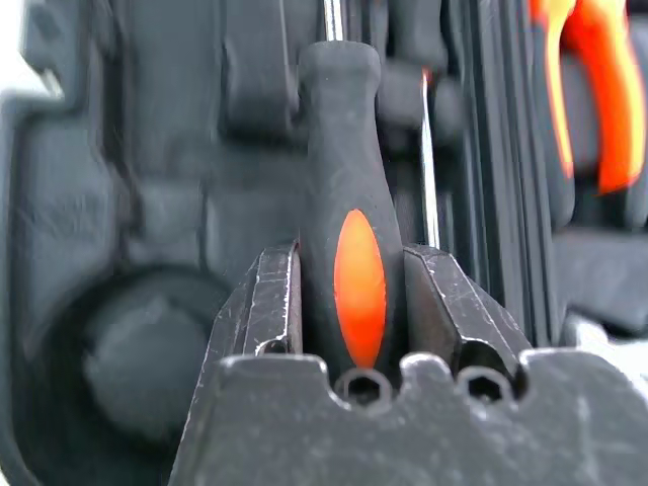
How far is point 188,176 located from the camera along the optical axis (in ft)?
0.363

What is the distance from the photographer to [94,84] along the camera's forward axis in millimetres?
100

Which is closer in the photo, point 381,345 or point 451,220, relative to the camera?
point 381,345

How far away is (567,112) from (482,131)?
4.3 centimetres

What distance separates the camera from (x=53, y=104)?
94mm

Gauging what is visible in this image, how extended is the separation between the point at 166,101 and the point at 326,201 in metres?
0.064

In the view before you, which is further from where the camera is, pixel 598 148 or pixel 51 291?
pixel 598 148

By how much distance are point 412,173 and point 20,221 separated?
105mm

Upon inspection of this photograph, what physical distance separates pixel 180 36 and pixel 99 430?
0.108 meters

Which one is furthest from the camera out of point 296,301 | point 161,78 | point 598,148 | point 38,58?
point 598,148

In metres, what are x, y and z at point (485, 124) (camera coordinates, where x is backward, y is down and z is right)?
(-0.128, -0.037, 0.053)

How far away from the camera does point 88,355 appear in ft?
0.305

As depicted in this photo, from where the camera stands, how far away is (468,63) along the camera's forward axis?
13.1cm

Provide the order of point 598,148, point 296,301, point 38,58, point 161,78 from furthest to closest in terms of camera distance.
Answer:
1. point 598,148
2. point 161,78
3. point 38,58
4. point 296,301

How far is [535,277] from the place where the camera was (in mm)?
120

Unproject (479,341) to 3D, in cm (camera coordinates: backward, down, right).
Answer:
(-5.8, 1.5, 2.3)

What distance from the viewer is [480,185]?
12.7 cm

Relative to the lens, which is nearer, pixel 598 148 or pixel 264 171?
pixel 264 171

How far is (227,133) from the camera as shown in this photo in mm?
117

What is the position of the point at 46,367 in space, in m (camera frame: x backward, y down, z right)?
(-0.087, 0.028, -0.060)

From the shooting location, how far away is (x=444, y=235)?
12.6 centimetres

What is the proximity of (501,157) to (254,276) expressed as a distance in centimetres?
9.3

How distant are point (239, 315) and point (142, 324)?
0.047m
